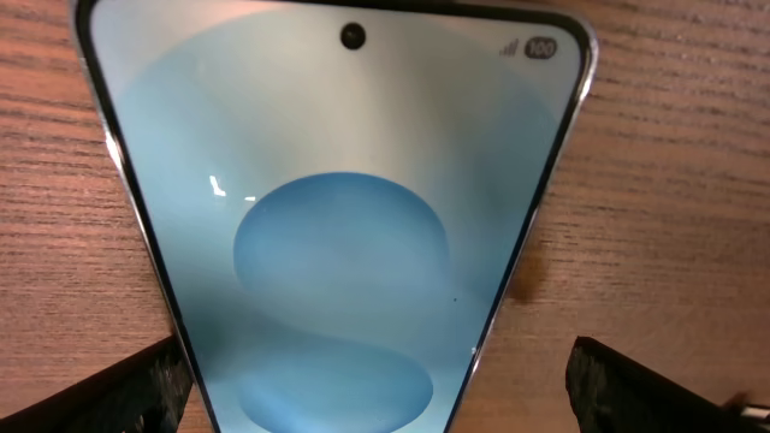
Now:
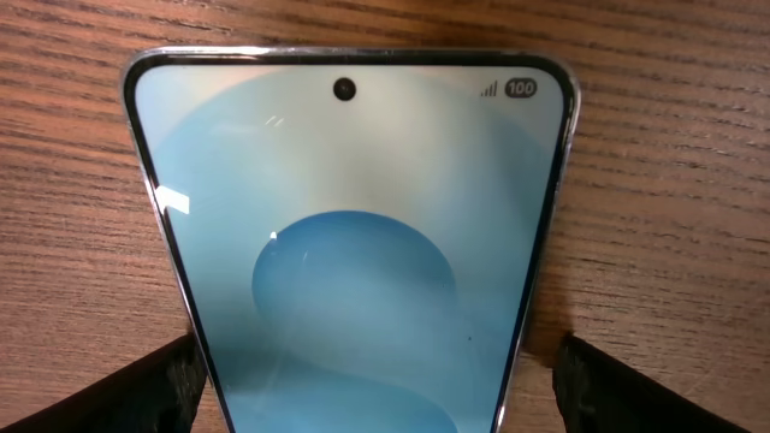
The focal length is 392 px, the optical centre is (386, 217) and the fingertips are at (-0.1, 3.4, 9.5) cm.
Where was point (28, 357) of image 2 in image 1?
[13, 344]
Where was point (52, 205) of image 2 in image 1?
[29, 176]
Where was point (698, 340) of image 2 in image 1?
[687, 276]
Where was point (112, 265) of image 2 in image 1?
[108, 240]
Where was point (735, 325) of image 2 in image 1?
[722, 260]
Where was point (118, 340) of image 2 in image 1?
[118, 319]
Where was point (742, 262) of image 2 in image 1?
[739, 203]
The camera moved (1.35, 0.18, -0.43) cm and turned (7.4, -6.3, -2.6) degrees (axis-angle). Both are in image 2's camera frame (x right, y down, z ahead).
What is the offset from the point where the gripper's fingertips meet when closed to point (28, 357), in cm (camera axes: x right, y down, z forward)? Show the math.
Match in image 1: (13, 344)
Lens distortion: small
With the camera's turn undone = (13, 344) rotated by (-7.4, 6.3, 2.6) degrees = (67, 372)
Parallax in x = 67 - 28 = 39 px
Pixels from centre = 67 - 386 = -319 px
Depth = (focal length * move right - pixels from centre * move ahead) / parallax = (392 * 1.35 - (-319) * (-0.43)) / 39 = (529.2 - 137.17) / 39 = 392.03 / 39 = 10.1 cm
Right of the camera = (x - centre x) * depth / focal length = (28 - 386) * 10.1 / 392 = -9.2 cm
Down from the camera = (y - centre y) * depth / focal length = (357 - 217) * 10.1 / 392 = 3.6 cm
From the fingertips = (right, down, depth) - fingertips = (-9.2, 3.6, 10.1) - (-0.1, 3.4, 9.5) = (-9.1, 0.2, 0.6) cm
Between the fingers? no
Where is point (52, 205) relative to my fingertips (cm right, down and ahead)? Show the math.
Match in image 1: (29, 176)
Lens distortion: small
With the camera's turn undone = (29, 176) rotated by (-7.4, 6.3, 2.6) degrees = (104, 214)
Parallax in x = 104 - 52 = 52 px
Pixels from centre = 104 - 386 = -282 px
Depth = (focal length * move right - pixels from centre * move ahead) / parallax = (392 * 1.35 - (-282) * (-0.43)) / 52 = (529.2 - 121.26) / 52 = 407.94 / 52 = 7.8 cm
Right of the camera = (x - centre x) * depth / focal length = (52 - 386) * 7.8 / 392 = -6.6 cm
Down from the camera = (y - centre y) * depth / focal length = (205 - 217) * 7.8 / 392 = -0.2 cm
From the fingertips = (right, down, depth) - fingertips = (-6.6, -0.2, 7.8) - (-0.1, 3.4, 9.5) = (-6.5, -3.6, -1.7) cm
Between the fingers? no
